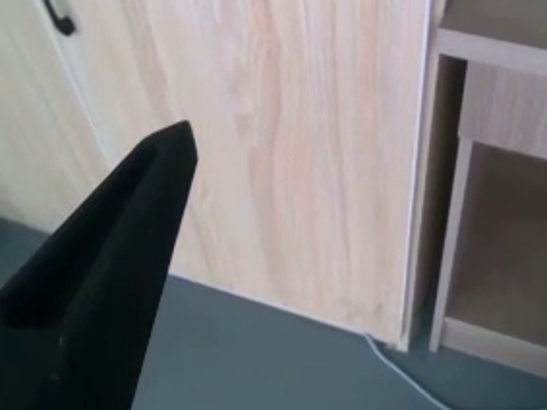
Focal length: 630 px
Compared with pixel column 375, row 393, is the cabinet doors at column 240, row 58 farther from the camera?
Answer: No.
